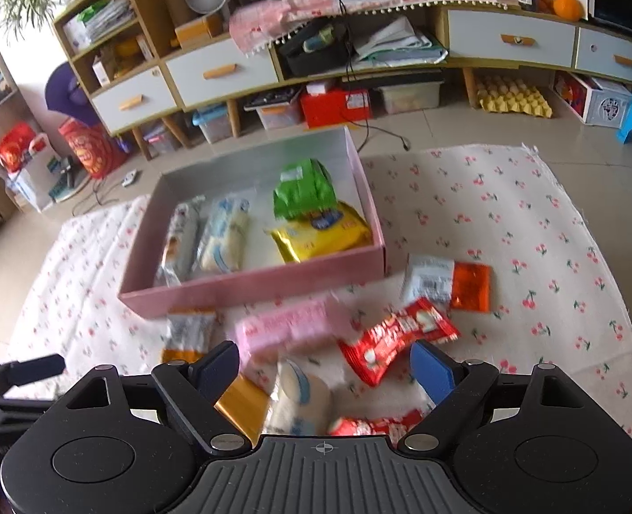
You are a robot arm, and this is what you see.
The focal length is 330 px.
Question: Tell me if point 96,225 is nearer to the camera than 0.7 m. True or false?
Answer: true

Question: Tell me if point 267,397 is nearer to the camera than 0.1 m. True or false?
Answer: false

Question: Tell me if point 466,173 is nearer to the camera than 0.7 m. True or false?
Answer: true

Question: Tell me if point 122,264 is nearer to the camera than 0.27 m. True or false?
Answer: false

Question: Tell me if point 64,202 is nearer to the camera than 2 m. True or false?
Answer: true

